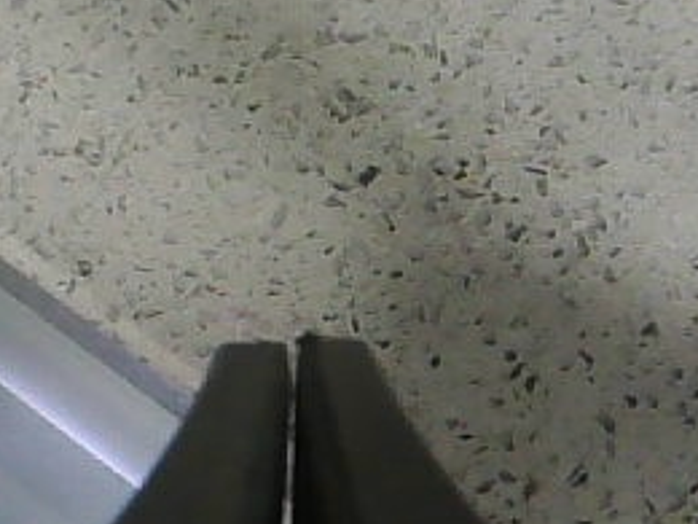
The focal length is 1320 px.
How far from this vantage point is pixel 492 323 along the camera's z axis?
0.20m

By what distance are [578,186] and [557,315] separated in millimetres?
21

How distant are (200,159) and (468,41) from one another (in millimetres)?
48

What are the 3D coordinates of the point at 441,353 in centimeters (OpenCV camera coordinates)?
(1.4, 1.3, 19.9)

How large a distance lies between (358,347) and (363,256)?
89mm

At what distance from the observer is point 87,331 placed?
201 millimetres

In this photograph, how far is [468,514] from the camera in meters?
0.09

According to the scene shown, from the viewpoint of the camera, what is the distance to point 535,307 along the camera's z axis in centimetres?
20.2

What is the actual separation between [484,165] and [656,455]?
0.162 ft

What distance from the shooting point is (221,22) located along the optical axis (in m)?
0.21

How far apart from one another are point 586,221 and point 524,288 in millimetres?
15

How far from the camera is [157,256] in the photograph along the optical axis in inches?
7.92

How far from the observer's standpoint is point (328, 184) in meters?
0.21

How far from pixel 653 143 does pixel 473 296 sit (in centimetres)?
3.9

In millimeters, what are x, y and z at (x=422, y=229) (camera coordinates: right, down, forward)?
(11, -5, 205)

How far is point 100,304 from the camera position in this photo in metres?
0.20

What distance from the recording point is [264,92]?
211 millimetres

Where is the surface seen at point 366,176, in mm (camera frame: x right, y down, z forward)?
(3, -13, 207)
